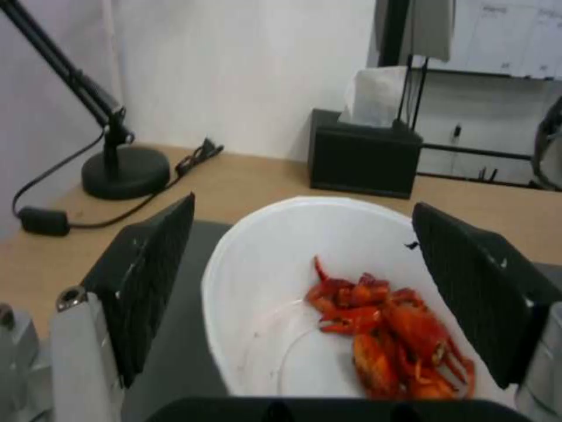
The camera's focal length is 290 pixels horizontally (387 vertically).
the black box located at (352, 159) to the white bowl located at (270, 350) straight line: 35 centimeters
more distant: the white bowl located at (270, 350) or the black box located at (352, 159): The black box
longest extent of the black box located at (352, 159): 21 centimeters
